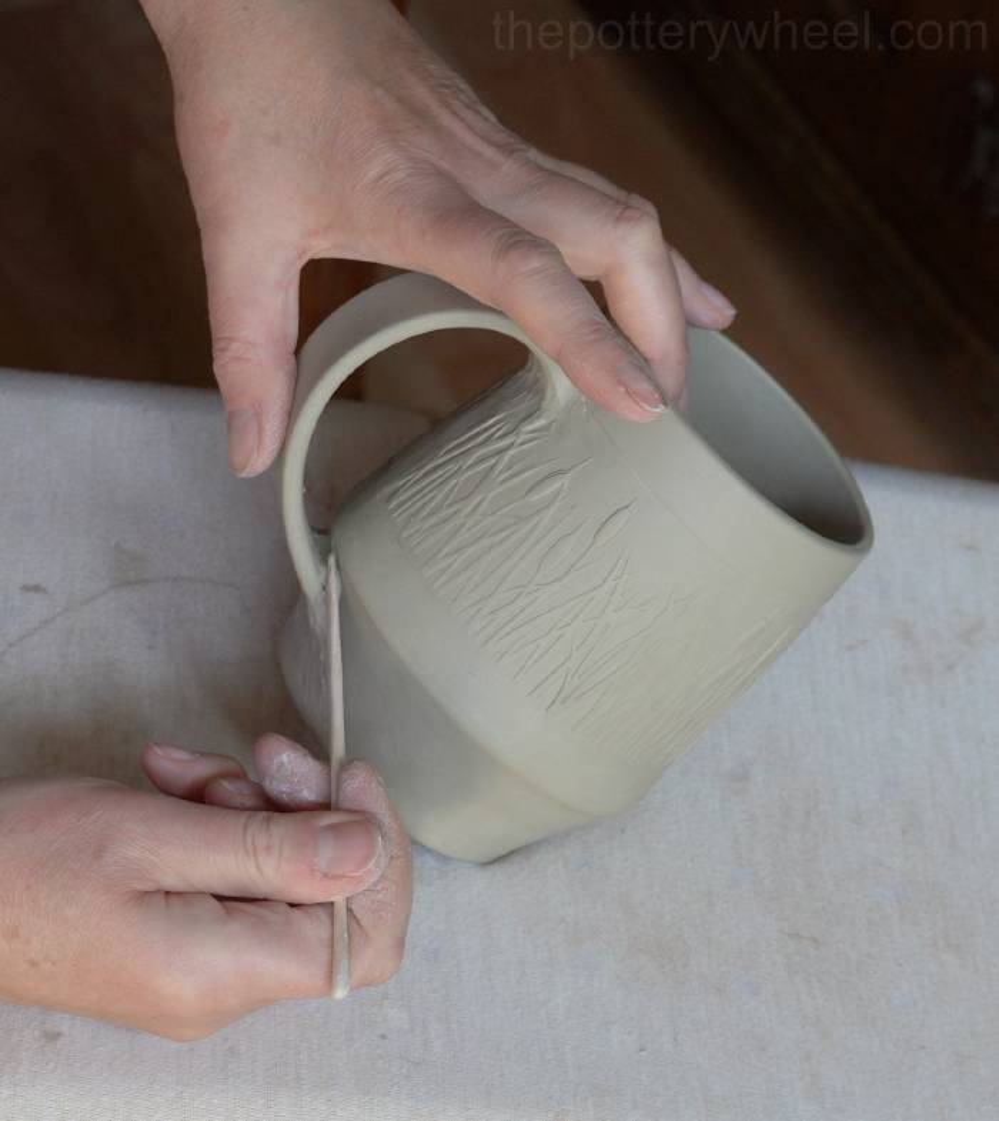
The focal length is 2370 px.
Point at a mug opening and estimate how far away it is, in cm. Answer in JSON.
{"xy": [771, 443], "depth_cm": 60.4}
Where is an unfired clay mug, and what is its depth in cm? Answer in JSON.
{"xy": [555, 579], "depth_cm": 56.5}
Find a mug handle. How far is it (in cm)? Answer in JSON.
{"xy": [353, 350], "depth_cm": 56.8}
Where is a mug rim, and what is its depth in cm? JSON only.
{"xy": [817, 447], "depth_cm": 59.7}
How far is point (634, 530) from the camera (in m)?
0.553
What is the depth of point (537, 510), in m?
0.565
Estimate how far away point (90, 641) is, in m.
0.660
